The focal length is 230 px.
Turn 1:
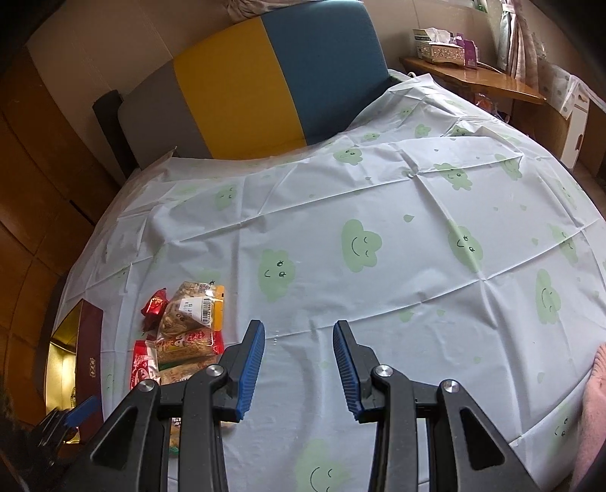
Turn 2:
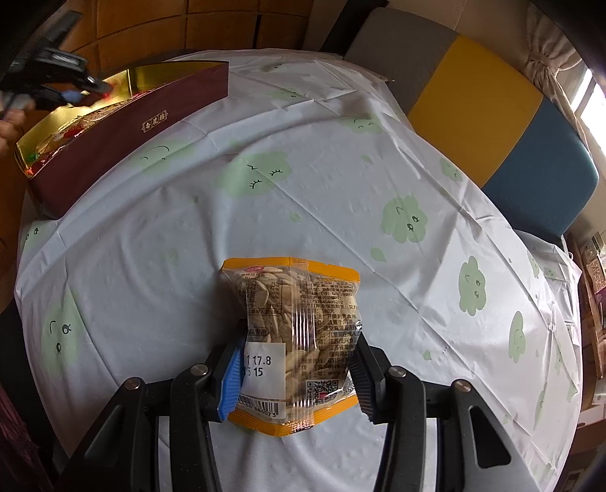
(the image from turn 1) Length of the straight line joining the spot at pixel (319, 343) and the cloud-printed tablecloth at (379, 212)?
That's roughly 16.7 centimeters.
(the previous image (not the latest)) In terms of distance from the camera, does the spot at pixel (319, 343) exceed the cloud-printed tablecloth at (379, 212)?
No
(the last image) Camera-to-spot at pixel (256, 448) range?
The depth is 8.9 centimeters.
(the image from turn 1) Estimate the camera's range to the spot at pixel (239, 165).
The camera is 72.2 centimeters from the spot at pixel (239, 165).
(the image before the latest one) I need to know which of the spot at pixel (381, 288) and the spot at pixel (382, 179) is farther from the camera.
The spot at pixel (382, 179) is more distant.
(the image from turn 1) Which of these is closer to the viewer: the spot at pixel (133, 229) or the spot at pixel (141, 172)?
Closer: the spot at pixel (133, 229)
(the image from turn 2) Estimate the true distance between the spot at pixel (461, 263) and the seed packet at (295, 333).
~18.3 centimeters
